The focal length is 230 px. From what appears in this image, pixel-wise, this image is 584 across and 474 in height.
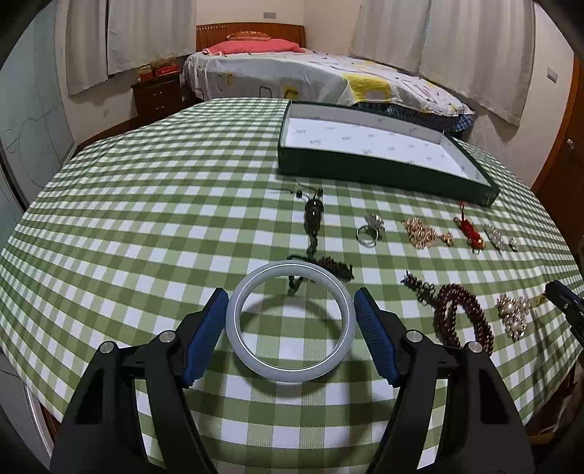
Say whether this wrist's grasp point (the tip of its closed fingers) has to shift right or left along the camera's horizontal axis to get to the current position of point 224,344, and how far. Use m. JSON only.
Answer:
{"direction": "left", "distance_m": 0.041}

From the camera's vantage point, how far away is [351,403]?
0.10m

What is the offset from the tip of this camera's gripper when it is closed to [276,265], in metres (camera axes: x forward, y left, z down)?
(0.001, 0.009, -0.017)

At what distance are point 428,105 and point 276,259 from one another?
108.8cm

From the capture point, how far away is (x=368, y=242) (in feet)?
0.61

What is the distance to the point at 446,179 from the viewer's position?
225mm

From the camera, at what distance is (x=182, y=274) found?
0.15 metres

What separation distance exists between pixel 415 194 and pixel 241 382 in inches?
10.34

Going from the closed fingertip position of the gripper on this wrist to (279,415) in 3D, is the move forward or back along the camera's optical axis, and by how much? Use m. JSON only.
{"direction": "back", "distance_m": 0.035}

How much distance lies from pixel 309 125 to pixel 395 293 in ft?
1.02

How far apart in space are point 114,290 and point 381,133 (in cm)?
45.0

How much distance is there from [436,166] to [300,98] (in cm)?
53.7

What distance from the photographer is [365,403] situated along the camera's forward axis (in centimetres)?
10.1

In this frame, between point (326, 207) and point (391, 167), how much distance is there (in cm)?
9.1

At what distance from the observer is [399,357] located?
0.06 meters

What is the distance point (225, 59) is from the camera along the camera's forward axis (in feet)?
3.31

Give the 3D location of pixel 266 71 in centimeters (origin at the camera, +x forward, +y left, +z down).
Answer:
(73.7, 10.4, -67.1)

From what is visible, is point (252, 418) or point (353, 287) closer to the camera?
point (252, 418)

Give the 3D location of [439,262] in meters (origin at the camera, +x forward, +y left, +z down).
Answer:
(0.175, -0.136, 0.025)

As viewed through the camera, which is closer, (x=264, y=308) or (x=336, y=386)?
(x=336, y=386)

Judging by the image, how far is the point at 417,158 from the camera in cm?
31.0

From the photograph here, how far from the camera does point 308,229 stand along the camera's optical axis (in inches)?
7.34

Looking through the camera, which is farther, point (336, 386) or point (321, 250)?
point (321, 250)

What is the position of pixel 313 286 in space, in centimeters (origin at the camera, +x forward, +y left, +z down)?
(15.5, -1.5, 3.6)

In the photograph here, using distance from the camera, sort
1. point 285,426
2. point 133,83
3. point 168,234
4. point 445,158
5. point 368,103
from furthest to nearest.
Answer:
point 133,83 → point 368,103 → point 445,158 → point 168,234 → point 285,426

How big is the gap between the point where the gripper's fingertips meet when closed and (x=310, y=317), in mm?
24

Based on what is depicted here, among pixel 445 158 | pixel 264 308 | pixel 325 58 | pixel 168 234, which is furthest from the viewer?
pixel 325 58
